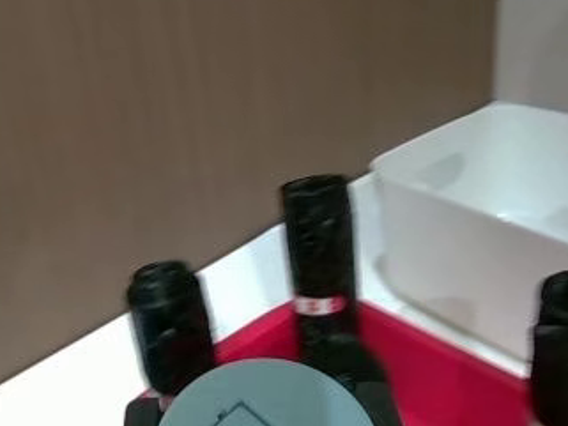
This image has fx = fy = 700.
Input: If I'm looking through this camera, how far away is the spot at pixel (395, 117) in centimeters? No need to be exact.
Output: 85 centimetres
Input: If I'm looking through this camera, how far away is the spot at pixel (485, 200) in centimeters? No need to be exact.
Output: 68 centimetres
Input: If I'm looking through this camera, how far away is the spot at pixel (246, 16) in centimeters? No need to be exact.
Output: 63 centimetres
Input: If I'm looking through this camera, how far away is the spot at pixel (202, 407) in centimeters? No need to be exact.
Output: 16 centimetres
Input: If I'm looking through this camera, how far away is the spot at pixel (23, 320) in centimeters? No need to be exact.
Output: 54 centimetres
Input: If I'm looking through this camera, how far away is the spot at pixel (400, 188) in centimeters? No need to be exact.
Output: 54 centimetres
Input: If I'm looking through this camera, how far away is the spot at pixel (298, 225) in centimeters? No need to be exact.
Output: 42 centimetres
